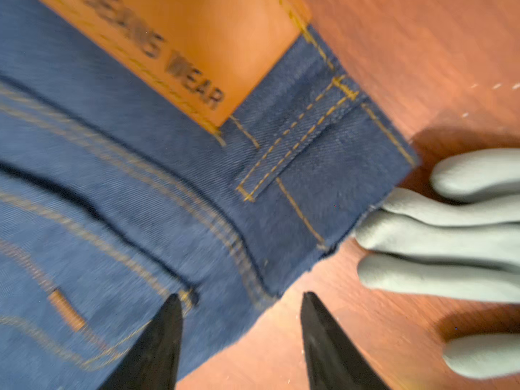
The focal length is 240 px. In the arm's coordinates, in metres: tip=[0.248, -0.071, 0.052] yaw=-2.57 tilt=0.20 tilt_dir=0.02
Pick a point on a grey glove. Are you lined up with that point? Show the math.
Grey glove: at (518, 242)
Spot straight below the gripper: (253, 241)
Offset right in the image ≈ 0.112 m
Offset up in the image ≈ 0.018 m
Image right, in the arm's axes = (cos(yaw), sin(yaw)) = (cos(-2.57), sin(-2.57)) = (-0.841, -0.541)
Image up, in the arm's axes = (-sin(yaw), cos(yaw)) = (0.541, -0.841)
Move = offset right × image right + offset up × image up = 0.112 × (-0.841, -0.541) + 0.018 × (0.541, -0.841) = (-0.084, -0.076) m
Goal = tip + move = (0.248, -0.071) + (-0.084, -0.076) = (0.164, -0.147) m
Distance to move = √((-0.084)² + (-0.076)²) = 0.113 m
Lined up (within 0.02 m)? 0.113 ≥ 0.02, so no
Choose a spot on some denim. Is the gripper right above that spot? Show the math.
Denim: at (77, 193)
Spot straight below the gripper: (253, 241)
Offset right in the image ≈ -0.088 m
Offset up in the image ≈ 0.026 m
Image right, in the arm's axes = (cos(yaw), sin(yaw)) = (cos(-2.57), sin(-2.57)) = (-0.841, -0.541)
Image up, in the arm's axes = (-sin(yaw), cos(yaw)) = (0.541, -0.841)
Move = offset right × image right + offset up × image up = -0.088 × (-0.841, -0.541) + 0.026 × (0.541, -0.841) = (0.088, 0.026) m
Goal = tip + move = (0.248, -0.071) + (0.088, 0.026) = (0.336, -0.045) m
Distance to move = √(0.088² + 0.026²) = 0.092 m
Lined up (within 0.02 m)? 0.092 ≥ 0.02, so no
